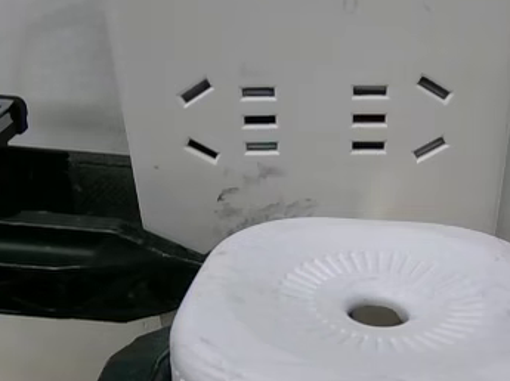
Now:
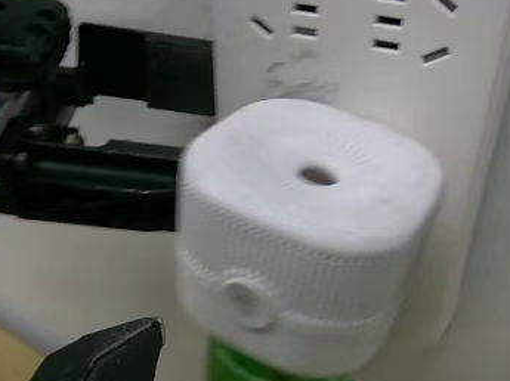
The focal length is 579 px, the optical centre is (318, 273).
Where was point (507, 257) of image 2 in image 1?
hidden
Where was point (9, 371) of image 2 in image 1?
out of view
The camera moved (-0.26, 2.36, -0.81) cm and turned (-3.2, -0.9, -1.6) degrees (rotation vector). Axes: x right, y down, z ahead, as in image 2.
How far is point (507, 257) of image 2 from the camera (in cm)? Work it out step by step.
Match in image 1: hidden, so can't triangulate
Estimated depth ≈ 19.7 cm
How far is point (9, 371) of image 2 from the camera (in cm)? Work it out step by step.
Match in image 1: out of view, so can't triangulate
Estimated depth ≈ 40.3 cm
